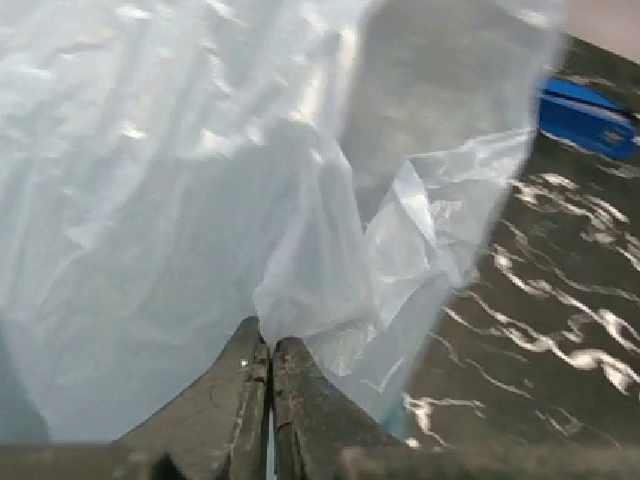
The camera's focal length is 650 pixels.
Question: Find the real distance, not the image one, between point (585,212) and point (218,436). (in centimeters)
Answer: 59.6 cm

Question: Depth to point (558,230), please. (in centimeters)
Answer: 60.1 cm

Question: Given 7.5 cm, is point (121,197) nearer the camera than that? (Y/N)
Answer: N

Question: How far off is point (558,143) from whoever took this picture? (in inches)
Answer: 26.1 in

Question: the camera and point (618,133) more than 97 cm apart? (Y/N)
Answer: N

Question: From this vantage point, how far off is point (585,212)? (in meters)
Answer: 0.614 m

